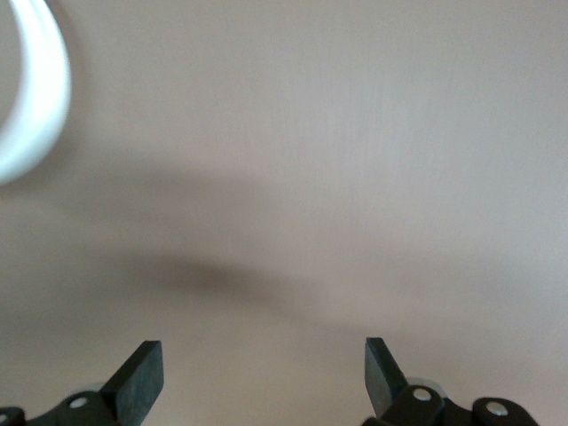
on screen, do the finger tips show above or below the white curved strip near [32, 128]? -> Below.
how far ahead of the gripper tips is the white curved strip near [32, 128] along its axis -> 52 mm.
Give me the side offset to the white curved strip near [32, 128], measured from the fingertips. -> Left 144 mm.
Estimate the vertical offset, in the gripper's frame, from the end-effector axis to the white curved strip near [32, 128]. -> Up 112 mm.
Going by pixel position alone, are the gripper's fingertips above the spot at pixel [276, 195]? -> No.
